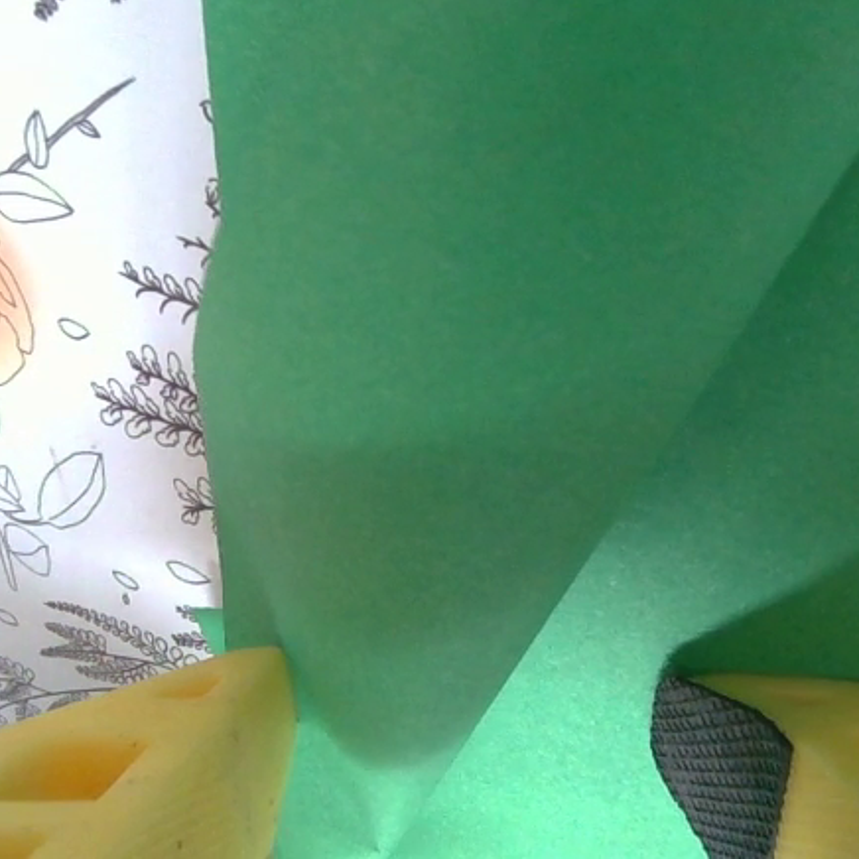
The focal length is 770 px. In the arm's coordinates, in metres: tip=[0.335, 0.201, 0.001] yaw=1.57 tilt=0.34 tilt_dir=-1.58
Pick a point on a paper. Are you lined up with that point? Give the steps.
Paper: pixel (38, 158)
Where the gripper would land: (506, 678)
Error right in the picture ≈ -0.055 m
Error up in the picture ≈ 0.060 m
Picture right, in the arm's axes = (cos(yaw), sin(yaw)) = (cos(1.57), sin(1.57)) = (0.001, 1.000)
Picture up, in the arm's axes = (-sin(yaw), cos(yaw)) = (-1.000, 0.001)
Move = error right × picture right + error up × picture up = -0.055 × (0.001, 1.000) + 0.060 × (-1.000, 0.001) = (-0.060, -0.055) m
Target = tip + move = (0.335, 0.201) + (-0.060, -0.055) = (0.275, 0.146) m
Distance to move = √((-0.060)² + (-0.055)²) = 0.081 m
Lined up (within 0.02 m)? 0.081 ≥ 0.02, so no
